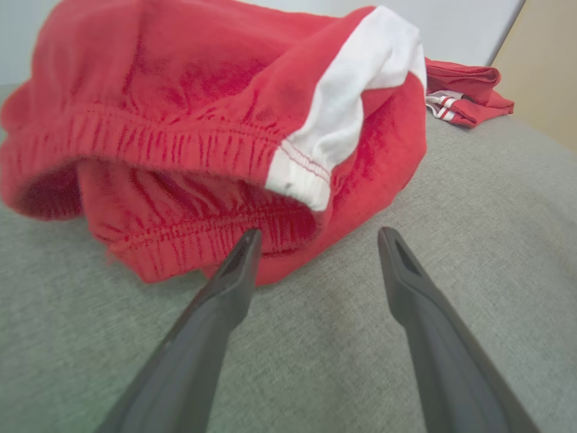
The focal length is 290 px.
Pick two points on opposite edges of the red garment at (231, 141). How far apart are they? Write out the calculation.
Physical span ≈ 17.7 cm
Endpoints: (6, 138), (425, 144)
Span in the image = √((425 - 6)² + (144 - 138)²) = 419 px
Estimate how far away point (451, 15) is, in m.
0.796
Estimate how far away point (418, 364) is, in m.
0.071
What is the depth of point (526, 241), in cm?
21.7
